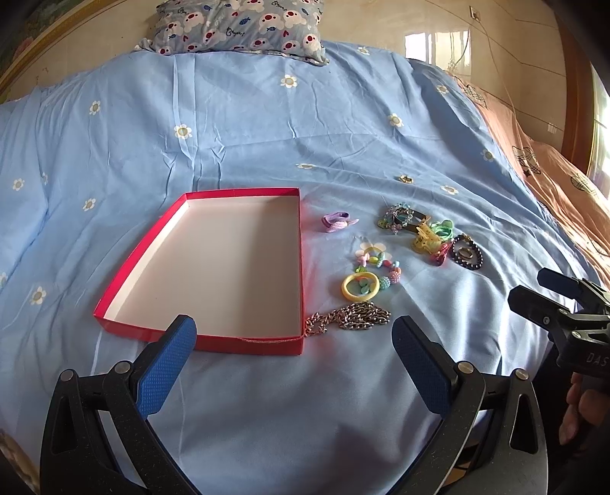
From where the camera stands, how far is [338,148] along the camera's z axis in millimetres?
550

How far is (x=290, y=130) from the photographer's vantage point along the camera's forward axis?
1.833ft

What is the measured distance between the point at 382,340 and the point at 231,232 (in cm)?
24.6

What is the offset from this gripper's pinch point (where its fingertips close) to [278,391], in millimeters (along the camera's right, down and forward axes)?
(-11, 71, 22)

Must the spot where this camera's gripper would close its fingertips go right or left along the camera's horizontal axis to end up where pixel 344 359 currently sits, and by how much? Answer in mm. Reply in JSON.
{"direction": "right", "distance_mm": 40}

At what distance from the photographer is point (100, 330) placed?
185 millimetres

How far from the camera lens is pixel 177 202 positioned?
0.365 meters

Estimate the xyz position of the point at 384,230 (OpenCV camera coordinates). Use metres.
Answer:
(0.131, -0.028, 0.322)

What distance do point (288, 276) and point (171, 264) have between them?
0.504ft

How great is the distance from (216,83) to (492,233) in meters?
0.718

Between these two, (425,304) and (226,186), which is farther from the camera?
(226,186)

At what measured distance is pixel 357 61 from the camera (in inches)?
21.60

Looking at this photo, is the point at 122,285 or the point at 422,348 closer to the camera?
the point at 422,348

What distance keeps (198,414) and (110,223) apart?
0.438 meters

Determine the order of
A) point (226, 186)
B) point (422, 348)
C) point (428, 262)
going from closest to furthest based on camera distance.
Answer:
point (422, 348), point (428, 262), point (226, 186)

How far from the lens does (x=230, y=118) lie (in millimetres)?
529

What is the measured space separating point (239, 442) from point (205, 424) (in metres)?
0.030

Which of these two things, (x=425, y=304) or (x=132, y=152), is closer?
(x=425, y=304)

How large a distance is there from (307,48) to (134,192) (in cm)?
61.3

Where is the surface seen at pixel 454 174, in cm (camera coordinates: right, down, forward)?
(45.6, -21.4, 52.9)

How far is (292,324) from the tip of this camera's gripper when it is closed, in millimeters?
81

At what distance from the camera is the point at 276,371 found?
0.548ft

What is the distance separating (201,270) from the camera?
26.5 centimetres

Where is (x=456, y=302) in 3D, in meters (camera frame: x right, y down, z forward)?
(0.164, 0.052, 0.192)

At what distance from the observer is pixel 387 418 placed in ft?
0.403

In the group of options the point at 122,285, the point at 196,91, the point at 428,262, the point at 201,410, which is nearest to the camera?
the point at 201,410

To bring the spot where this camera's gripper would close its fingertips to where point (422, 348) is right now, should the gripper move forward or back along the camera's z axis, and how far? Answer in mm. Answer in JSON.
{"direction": "back", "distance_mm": 54}
